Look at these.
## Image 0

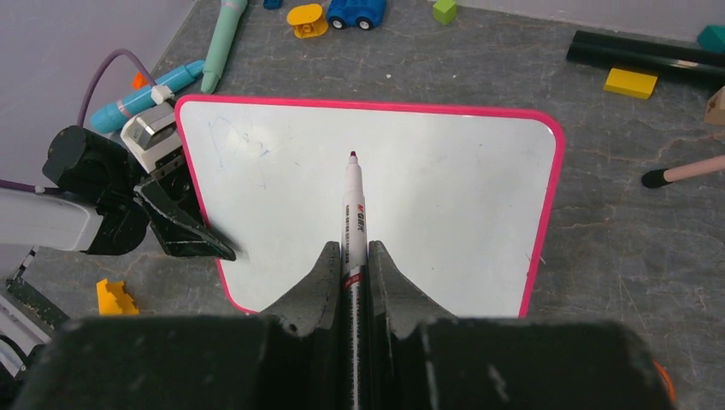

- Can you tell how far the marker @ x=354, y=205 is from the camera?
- 6.1 inches
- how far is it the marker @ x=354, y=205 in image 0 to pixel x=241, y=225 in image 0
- 11.0 inches
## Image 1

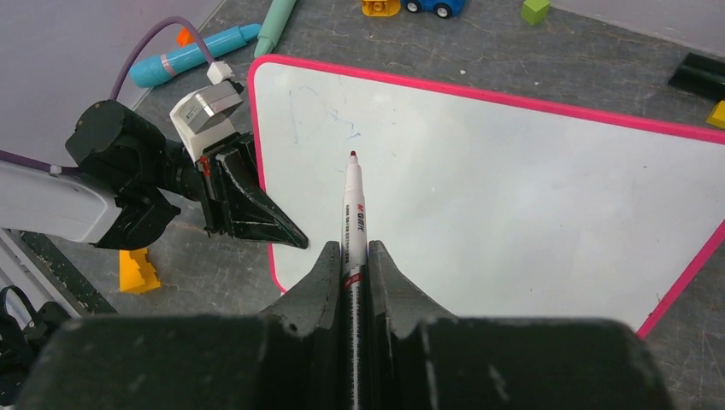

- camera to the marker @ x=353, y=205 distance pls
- 5.9 inches
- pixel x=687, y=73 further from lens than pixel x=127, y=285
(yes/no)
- no
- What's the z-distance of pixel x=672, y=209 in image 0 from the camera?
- 16.0 inches
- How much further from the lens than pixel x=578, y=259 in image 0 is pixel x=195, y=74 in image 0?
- 9.6 inches
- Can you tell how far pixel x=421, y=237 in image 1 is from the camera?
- 12.7 inches
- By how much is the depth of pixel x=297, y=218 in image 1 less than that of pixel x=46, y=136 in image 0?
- 11.6 inches
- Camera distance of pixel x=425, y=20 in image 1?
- 22.1 inches
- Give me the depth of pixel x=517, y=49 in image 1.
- 20.1 inches
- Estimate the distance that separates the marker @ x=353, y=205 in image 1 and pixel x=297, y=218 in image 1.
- 8.8 inches
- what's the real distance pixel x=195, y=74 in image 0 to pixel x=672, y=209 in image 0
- 28.8 inches
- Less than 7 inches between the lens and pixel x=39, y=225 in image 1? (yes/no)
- no
